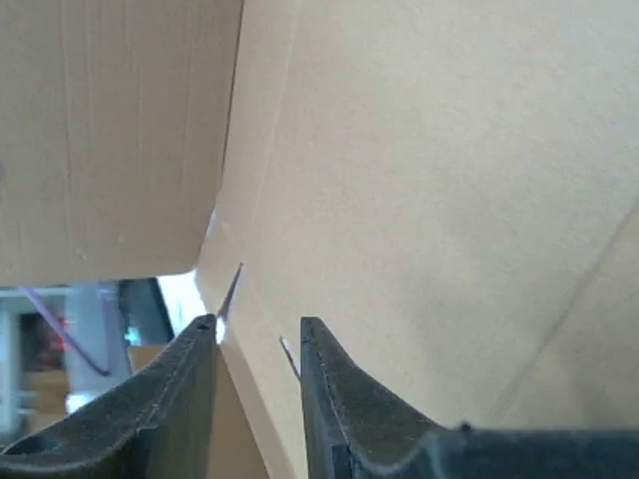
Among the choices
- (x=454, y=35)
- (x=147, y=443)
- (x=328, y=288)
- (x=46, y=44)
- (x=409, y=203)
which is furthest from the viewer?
(x=46, y=44)

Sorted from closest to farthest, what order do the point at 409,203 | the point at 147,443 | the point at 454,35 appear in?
the point at 147,443 < the point at 454,35 < the point at 409,203

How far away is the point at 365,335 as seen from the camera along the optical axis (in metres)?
0.23

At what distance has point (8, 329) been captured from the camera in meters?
2.30

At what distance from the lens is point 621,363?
14.2 cm

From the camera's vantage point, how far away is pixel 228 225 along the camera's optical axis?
364 millimetres

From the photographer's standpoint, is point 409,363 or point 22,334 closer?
point 409,363

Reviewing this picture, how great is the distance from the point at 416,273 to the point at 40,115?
22.3 centimetres

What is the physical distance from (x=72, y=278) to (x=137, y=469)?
343 mm

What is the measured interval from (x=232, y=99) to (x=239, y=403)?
7.15 inches

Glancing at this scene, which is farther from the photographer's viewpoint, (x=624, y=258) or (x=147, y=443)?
(x=624, y=258)

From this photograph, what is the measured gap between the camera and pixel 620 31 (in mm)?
141

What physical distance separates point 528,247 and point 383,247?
0.07 m

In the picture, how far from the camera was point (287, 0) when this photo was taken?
287 mm

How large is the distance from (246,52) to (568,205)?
0.745 feet

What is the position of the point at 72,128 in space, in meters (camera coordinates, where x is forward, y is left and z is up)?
(0.319, 0.136, 0.061)

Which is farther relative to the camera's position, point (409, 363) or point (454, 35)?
point (409, 363)

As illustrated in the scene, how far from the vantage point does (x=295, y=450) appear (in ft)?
0.96

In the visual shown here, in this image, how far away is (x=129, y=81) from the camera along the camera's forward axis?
31.6cm

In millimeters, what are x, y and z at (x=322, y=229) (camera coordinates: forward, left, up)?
(263, -1, 4)

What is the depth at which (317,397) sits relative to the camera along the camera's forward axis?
0.09 metres

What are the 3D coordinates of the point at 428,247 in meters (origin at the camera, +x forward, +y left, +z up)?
(0.201, -0.036, -0.003)

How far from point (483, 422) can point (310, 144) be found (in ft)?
0.47
